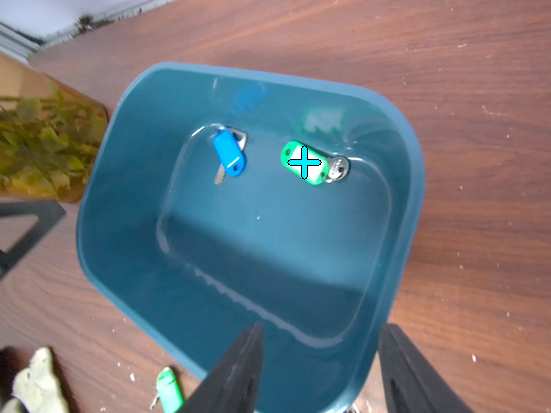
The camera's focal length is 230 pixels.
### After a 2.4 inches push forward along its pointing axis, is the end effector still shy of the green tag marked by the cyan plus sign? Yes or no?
yes

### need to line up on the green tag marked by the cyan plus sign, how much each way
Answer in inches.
0.2 left; 1.4 up

